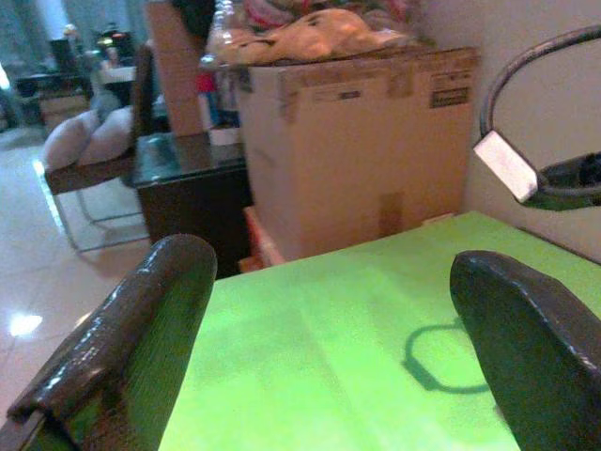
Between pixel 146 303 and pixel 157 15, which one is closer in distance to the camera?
pixel 146 303

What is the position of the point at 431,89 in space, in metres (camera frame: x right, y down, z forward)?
(0.184, -0.199, 0.555)

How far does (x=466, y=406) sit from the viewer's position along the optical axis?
30.5 cm

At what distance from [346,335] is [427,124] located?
35.7cm

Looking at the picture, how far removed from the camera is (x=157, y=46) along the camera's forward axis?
1051 mm

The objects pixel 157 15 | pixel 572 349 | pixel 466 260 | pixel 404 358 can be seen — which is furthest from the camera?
pixel 157 15

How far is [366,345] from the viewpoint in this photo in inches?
14.61

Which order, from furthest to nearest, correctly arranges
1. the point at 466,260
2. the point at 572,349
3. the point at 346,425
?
1. the point at 346,425
2. the point at 466,260
3. the point at 572,349

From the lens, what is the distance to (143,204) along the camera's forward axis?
849 millimetres

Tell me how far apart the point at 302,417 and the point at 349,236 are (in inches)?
13.32

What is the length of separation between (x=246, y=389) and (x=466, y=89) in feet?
1.71

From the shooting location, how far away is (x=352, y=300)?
0.44 metres

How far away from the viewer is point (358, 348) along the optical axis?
1.207ft

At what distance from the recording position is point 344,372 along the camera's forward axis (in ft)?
1.12

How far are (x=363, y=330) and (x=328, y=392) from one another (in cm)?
8.6

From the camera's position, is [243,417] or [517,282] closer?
[517,282]

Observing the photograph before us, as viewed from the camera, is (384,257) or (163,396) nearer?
(163,396)

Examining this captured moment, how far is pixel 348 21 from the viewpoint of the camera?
540 millimetres

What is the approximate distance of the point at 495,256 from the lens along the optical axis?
8.9 centimetres

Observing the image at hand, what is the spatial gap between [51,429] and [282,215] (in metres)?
0.59

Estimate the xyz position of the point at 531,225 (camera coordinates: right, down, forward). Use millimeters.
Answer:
(332, -1, 558)

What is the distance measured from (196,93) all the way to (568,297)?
3.919ft

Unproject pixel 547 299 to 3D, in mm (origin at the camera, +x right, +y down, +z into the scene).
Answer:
(45, 14, 71)
